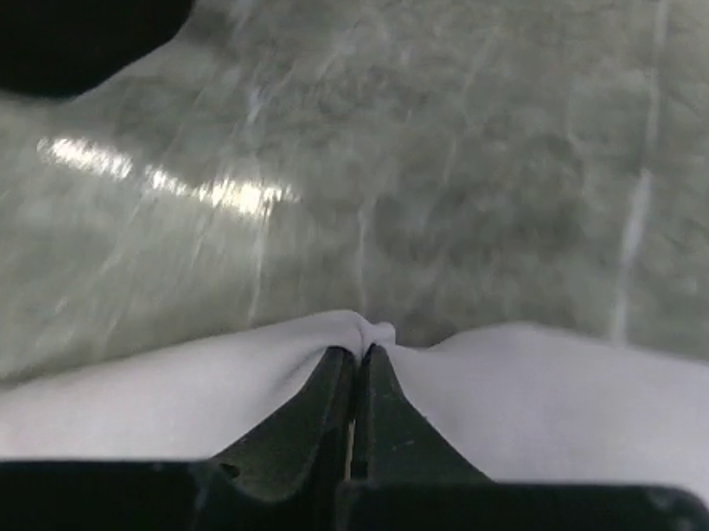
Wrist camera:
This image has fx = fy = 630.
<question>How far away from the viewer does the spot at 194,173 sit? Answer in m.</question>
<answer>about 0.197 m</answer>
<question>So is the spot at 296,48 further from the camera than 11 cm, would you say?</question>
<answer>yep</answer>
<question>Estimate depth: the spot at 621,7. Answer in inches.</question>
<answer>about 7.9 in</answer>
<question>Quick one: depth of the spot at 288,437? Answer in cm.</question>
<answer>about 9.0 cm</answer>
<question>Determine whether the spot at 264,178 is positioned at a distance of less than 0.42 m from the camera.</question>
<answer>yep</answer>
